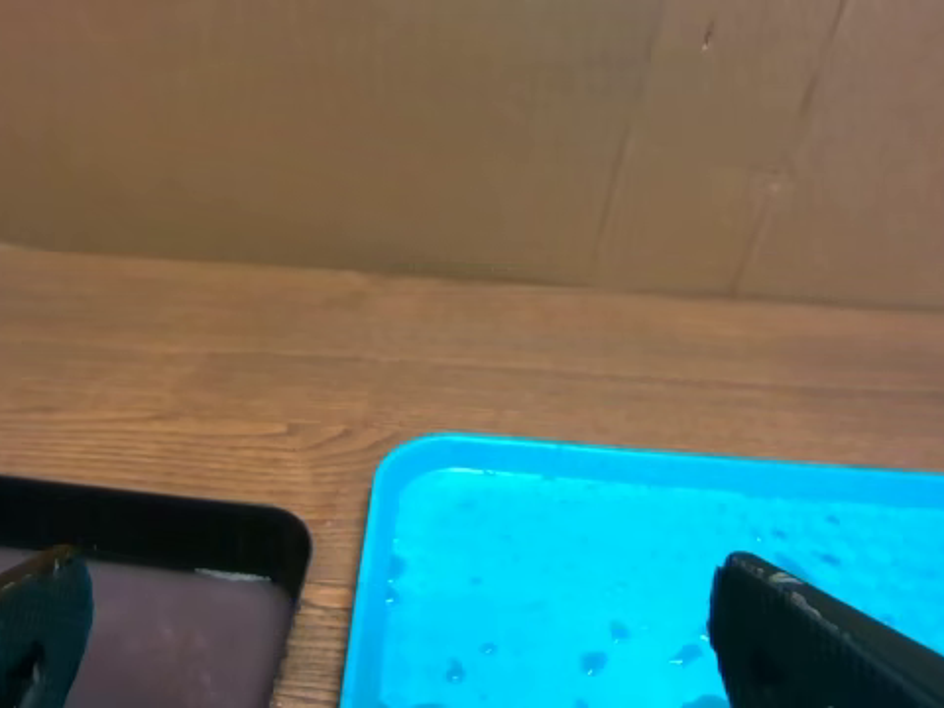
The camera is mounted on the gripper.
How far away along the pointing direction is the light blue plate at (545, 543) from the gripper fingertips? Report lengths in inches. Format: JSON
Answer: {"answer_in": 7.0}
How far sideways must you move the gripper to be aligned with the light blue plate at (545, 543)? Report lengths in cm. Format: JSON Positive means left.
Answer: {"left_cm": -7.4}
